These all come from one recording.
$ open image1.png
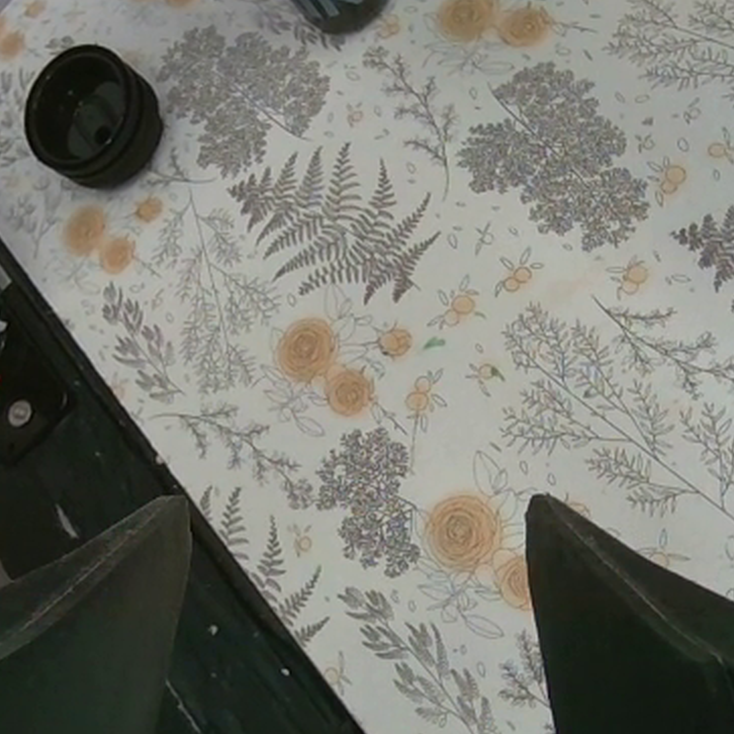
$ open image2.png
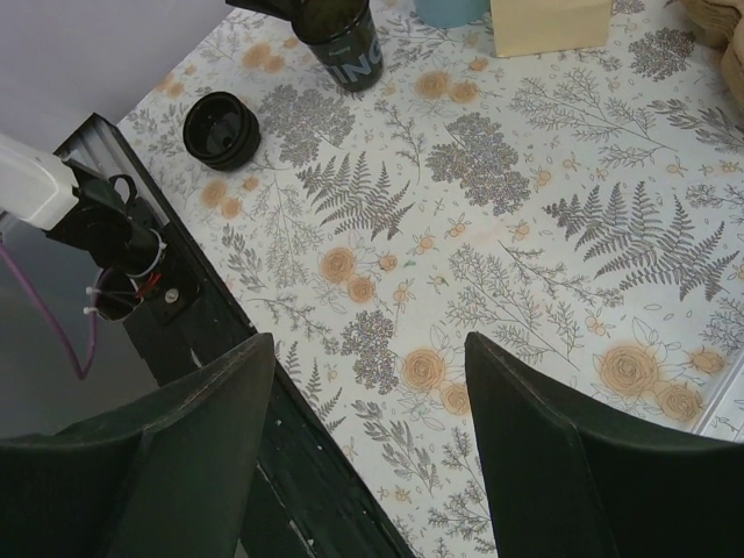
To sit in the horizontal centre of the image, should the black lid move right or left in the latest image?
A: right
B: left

A

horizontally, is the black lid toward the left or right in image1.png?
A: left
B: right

A

